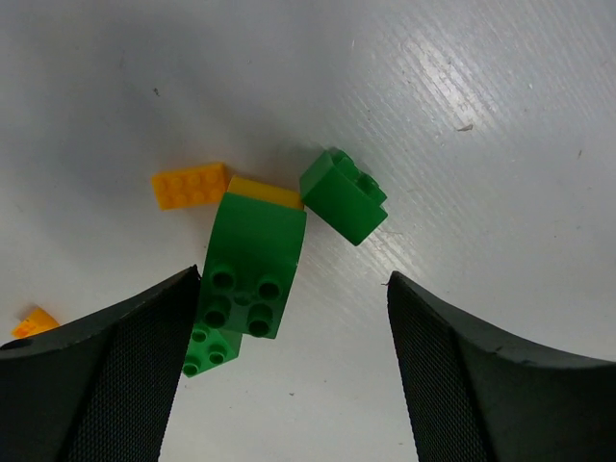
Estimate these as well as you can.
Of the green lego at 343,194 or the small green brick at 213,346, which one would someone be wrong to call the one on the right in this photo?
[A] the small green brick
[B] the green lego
A
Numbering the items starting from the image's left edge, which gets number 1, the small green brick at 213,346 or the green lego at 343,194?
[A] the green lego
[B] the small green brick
B
